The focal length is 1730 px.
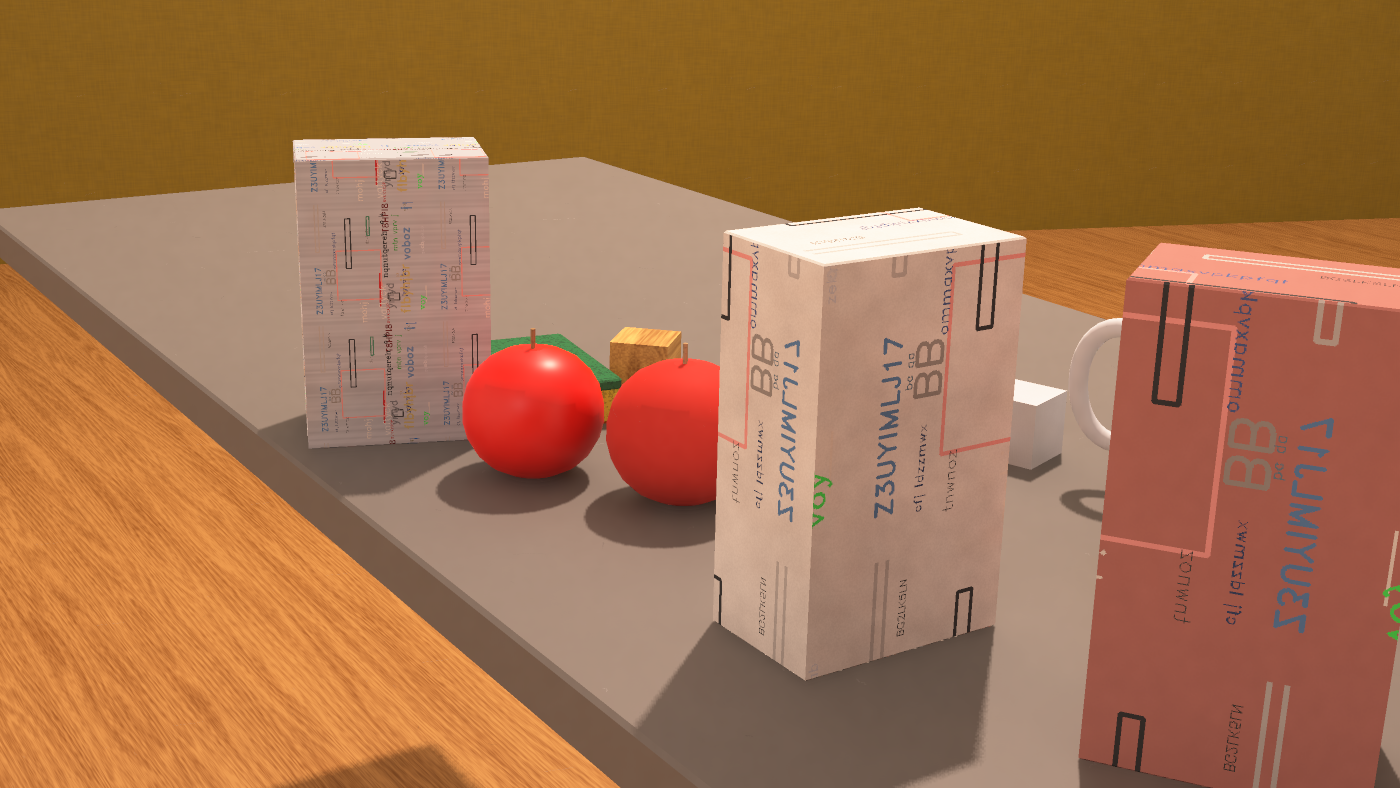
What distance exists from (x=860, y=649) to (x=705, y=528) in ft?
0.511

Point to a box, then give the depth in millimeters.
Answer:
(391, 286), 907 millimeters

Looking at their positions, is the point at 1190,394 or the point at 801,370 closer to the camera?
the point at 1190,394

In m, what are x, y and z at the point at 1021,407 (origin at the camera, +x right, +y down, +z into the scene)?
(0.170, 0.007, 0.914)

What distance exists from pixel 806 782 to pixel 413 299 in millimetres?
403

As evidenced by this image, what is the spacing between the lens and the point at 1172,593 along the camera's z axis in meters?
0.595

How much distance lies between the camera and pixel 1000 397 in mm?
698

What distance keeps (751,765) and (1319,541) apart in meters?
0.209

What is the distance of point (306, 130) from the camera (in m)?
4.181

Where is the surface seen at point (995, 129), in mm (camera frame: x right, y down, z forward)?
(789, -706, 4623)

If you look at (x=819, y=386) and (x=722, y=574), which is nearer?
(x=819, y=386)

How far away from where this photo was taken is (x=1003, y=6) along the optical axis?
452.5 centimetres

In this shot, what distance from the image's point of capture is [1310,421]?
561 millimetres

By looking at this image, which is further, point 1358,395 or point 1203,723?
point 1203,723

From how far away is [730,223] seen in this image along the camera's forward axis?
149.7 centimetres

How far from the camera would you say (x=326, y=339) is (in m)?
0.907

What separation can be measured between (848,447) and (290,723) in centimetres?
150.5

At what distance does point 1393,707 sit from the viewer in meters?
0.671
